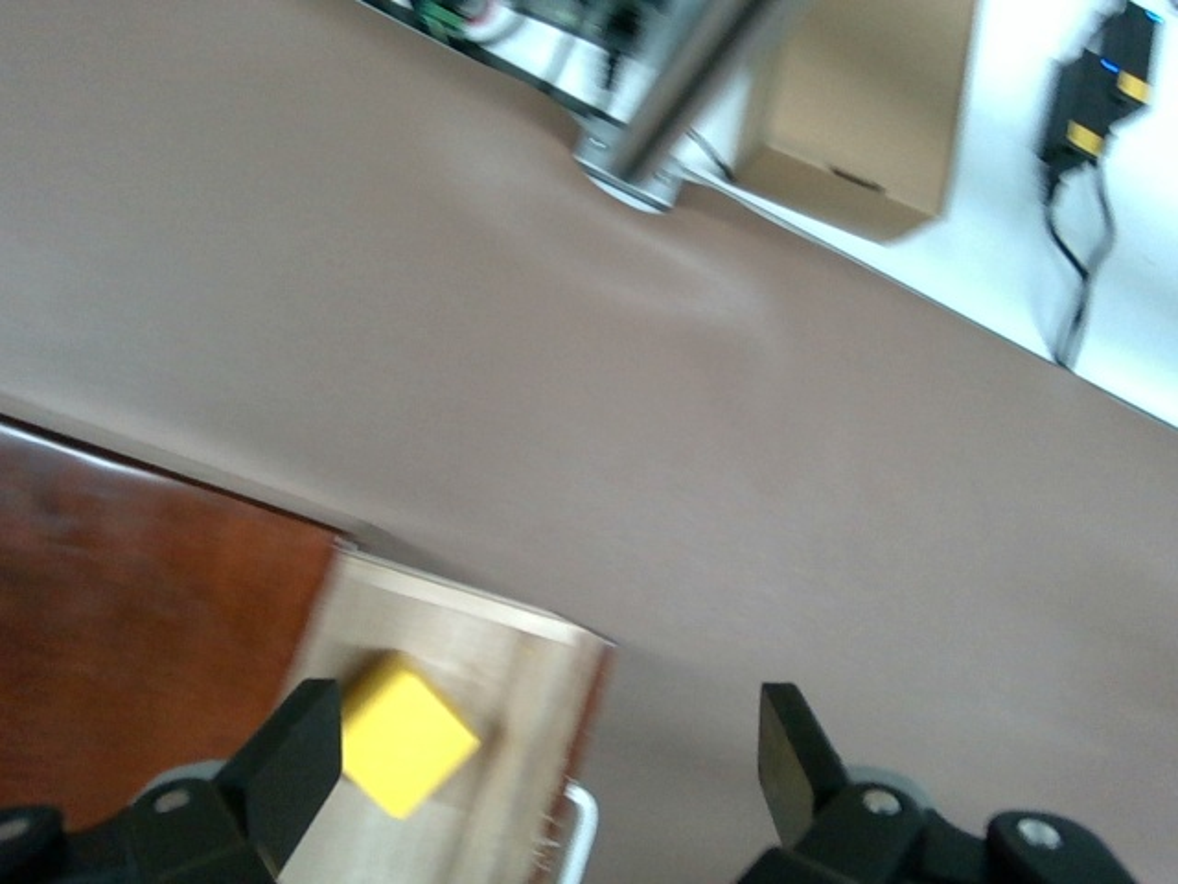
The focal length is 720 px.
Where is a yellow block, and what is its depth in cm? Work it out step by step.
Pixel: (407, 741)
Edge pixels: (349, 690), (440, 781)
Apparent size = √((440 − 349)² + (781 − 690)²) = 129 px
Real size ≈ 6.1 cm
Depth = focal length × real size ÷ apparent size = 720 × 6.1 ÷ 129 = 34.0 cm
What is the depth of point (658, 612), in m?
0.540
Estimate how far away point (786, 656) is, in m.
0.567
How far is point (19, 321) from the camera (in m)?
0.439
